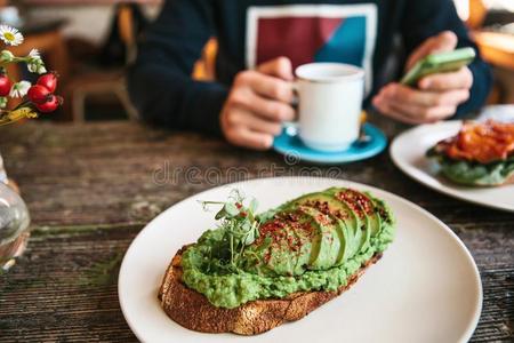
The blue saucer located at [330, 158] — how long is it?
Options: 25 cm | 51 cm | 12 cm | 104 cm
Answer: 12 cm
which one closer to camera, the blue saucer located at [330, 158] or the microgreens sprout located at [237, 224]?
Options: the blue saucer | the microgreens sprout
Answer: the microgreens sprout
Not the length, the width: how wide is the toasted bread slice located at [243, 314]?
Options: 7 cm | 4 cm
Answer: 7 cm
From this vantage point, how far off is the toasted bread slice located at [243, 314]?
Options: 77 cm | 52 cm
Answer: 52 cm
